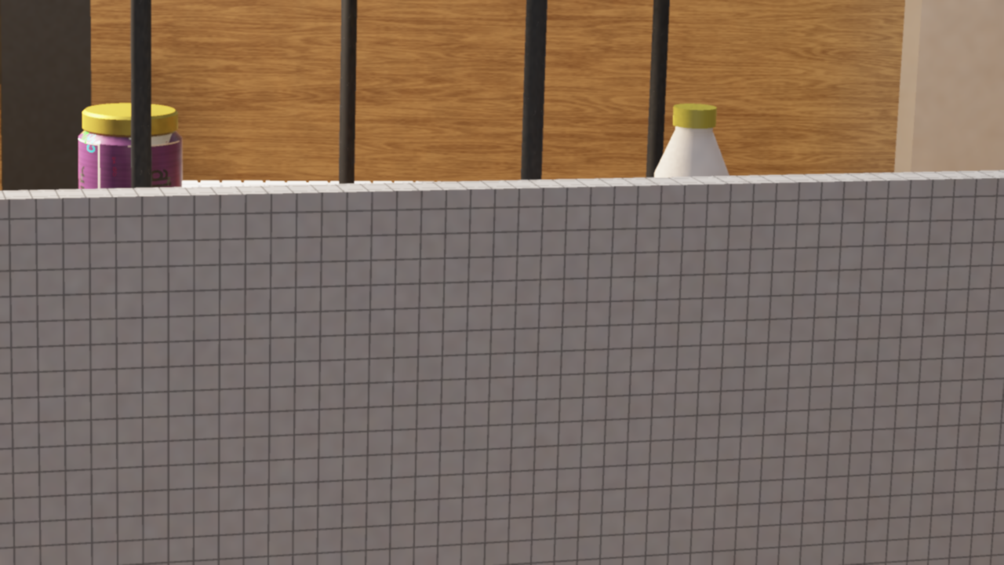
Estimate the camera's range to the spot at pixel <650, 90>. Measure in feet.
6.4 ft
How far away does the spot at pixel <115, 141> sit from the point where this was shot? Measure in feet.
5.7 ft
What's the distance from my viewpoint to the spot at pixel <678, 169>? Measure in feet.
5.6 ft
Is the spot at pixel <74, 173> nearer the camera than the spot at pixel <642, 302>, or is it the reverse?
the spot at pixel <642, 302>
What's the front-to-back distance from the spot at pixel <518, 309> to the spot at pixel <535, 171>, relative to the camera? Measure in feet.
1.2 ft
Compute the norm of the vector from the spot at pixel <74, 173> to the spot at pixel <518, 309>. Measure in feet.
9.9 ft
